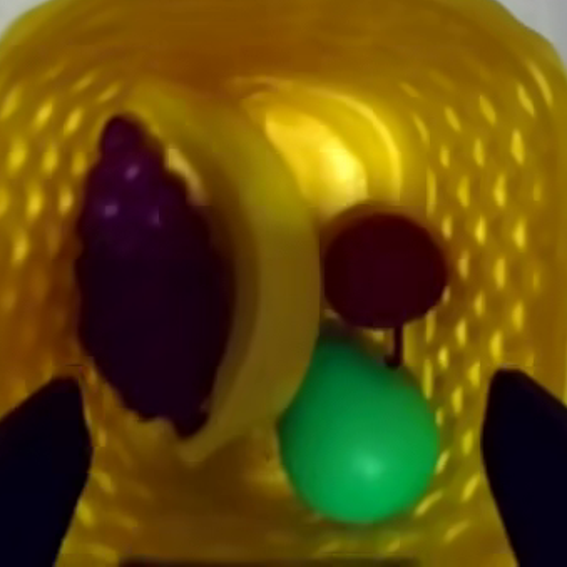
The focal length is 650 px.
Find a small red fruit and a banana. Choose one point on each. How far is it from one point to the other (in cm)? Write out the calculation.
Small red fruit: pixel (388, 265), depth ≈ 24.0 cm
Banana: pixel (263, 281), depth ≈ 22.6 cm
Gap across the image ≈ 4.6 cm
Depth gap = 24.0 - 22.6 = 1.4 cm
Distance = √(gap across the image² + depth gap²) = √(4.6² + 1.4²) = 4.8 cm
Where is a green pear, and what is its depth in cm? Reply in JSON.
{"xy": [358, 440], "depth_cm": 22.6}
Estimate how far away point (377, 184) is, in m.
0.268
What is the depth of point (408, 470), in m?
0.227
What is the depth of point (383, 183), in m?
0.268
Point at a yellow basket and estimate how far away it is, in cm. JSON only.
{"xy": [24, 139], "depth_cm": 17.4}
